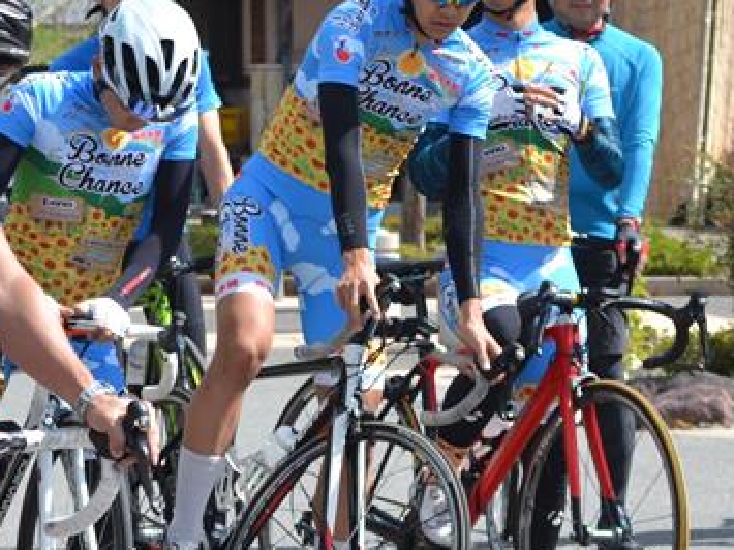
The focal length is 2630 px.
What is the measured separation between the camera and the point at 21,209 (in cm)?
769

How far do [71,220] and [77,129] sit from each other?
0.28 meters

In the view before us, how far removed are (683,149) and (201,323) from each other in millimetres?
17124

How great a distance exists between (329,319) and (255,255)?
286 mm

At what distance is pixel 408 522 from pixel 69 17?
2068 inches

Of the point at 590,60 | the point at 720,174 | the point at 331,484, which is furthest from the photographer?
the point at 720,174

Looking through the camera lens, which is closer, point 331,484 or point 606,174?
point 331,484

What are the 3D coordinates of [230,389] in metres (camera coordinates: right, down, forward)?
(-0.37, 0.31, 7.15)

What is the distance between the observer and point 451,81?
748 centimetres

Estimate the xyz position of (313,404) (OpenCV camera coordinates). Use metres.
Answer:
(-0.16, 0.38, 7.84)

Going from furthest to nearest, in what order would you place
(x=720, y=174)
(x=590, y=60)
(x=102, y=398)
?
(x=720, y=174)
(x=590, y=60)
(x=102, y=398)

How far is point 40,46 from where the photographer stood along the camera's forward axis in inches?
1956

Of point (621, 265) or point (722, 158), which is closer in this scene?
point (621, 265)

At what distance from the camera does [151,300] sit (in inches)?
338

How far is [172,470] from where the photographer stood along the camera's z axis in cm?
775

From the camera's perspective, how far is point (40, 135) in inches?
297

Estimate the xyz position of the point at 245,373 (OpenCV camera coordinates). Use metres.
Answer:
(-0.33, 0.27, 7.11)

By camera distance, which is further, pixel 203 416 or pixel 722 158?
pixel 722 158

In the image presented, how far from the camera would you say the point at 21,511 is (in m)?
7.00

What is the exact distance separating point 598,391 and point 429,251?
16.6 metres

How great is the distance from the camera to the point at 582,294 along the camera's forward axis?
25.2 feet

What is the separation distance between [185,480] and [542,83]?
218 centimetres

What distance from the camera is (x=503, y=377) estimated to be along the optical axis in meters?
7.77
